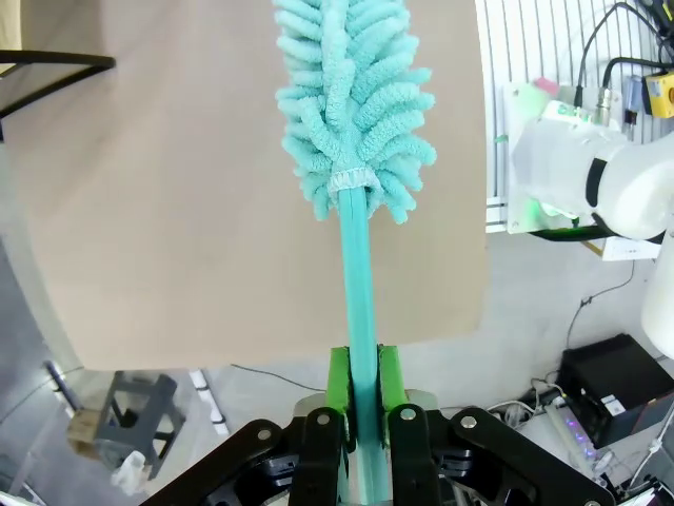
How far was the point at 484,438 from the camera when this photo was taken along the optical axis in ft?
0.30

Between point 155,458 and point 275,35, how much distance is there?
1680 mm

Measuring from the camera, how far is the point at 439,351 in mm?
1589

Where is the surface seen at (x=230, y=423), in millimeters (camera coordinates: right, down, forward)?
(-556, 817, 1740)

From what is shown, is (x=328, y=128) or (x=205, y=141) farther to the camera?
(x=205, y=141)

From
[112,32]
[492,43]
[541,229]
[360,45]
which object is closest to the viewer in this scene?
[360,45]

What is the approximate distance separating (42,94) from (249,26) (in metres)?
0.27

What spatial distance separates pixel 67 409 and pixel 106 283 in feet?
6.72

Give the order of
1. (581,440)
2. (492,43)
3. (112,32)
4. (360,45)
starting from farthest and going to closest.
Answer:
(581,440) > (492,43) > (112,32) > (360,45)

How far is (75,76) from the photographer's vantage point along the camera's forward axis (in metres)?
0.33

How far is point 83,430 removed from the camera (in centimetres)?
159.6

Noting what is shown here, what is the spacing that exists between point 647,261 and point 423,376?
1.29m

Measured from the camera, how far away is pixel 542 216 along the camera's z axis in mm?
563

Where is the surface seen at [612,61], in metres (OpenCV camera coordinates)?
(0.445, -0.325, 0.453)

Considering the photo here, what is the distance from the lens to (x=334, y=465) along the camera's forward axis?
8.3 cm

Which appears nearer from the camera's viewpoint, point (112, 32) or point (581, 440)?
point (112, 32)

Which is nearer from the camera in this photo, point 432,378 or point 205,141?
point 205,141

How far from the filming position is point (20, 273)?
1.37 metres

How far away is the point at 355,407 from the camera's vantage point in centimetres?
12.5

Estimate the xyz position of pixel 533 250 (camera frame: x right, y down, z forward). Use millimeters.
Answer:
(779, -38, 1422)

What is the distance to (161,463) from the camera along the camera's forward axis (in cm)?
145.0

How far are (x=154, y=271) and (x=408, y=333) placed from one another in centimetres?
33.2

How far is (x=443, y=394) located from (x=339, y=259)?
4.894 feet
